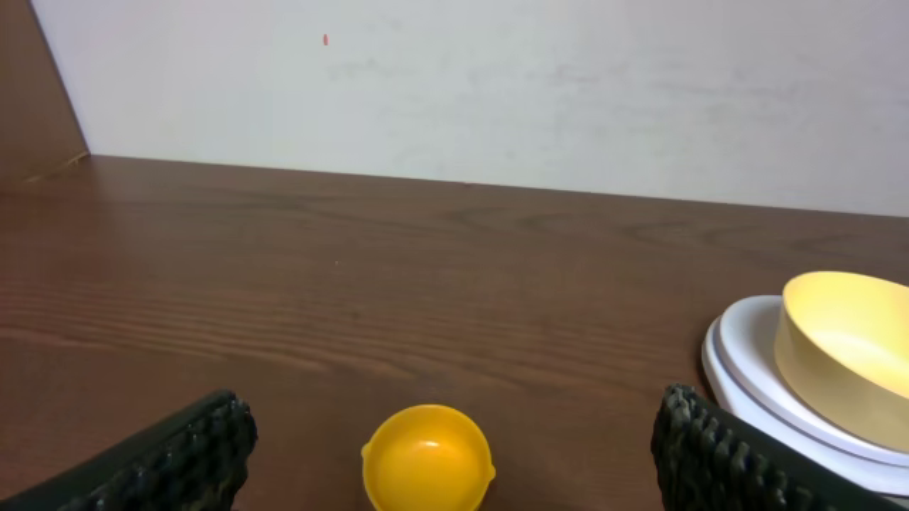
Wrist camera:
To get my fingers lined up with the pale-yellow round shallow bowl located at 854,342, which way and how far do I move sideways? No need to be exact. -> Right by 26 centimeters.
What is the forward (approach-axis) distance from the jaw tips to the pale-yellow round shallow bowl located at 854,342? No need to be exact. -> 17 centimeters.
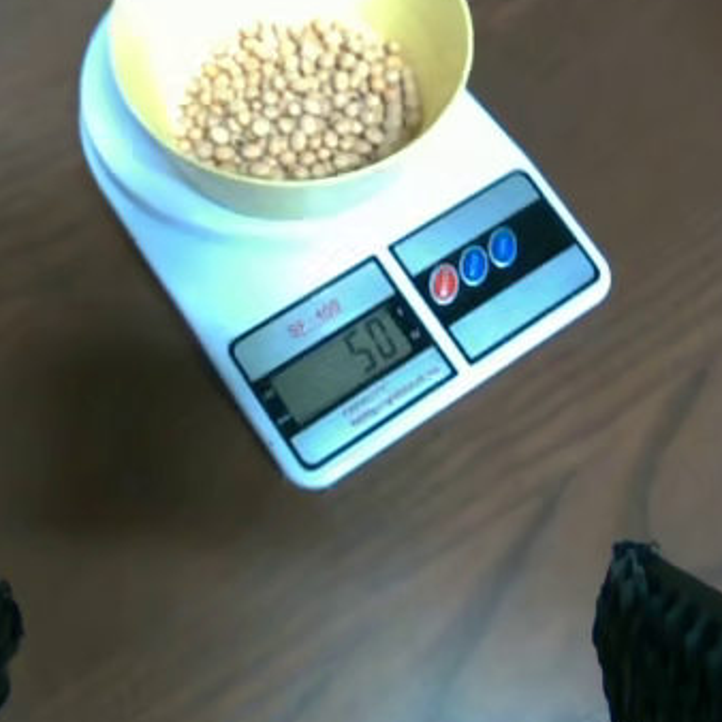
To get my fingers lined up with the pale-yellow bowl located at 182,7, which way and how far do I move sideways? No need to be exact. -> Left by 5 centimeters.
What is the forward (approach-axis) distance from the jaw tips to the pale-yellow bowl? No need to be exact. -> 22 centimeters.
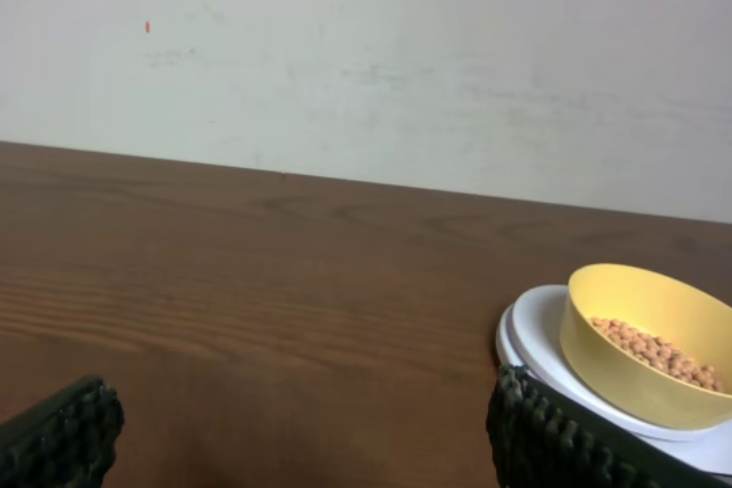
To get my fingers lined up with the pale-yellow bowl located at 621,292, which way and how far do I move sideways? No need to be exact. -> Right by 24 centimeters.
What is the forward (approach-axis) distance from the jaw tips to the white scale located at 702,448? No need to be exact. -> 11 centimeters.
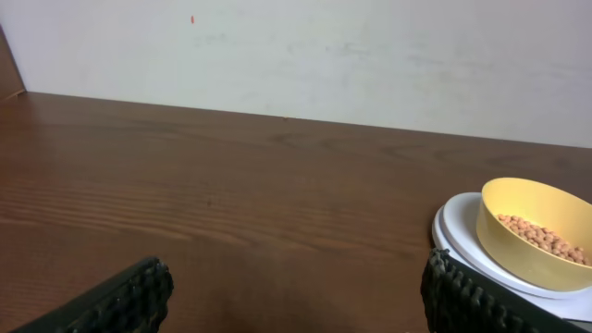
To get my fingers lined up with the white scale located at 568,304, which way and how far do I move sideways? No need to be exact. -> Right by 24 centimeters.
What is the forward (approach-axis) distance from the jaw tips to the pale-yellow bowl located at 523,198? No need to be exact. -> 21 centimeters.
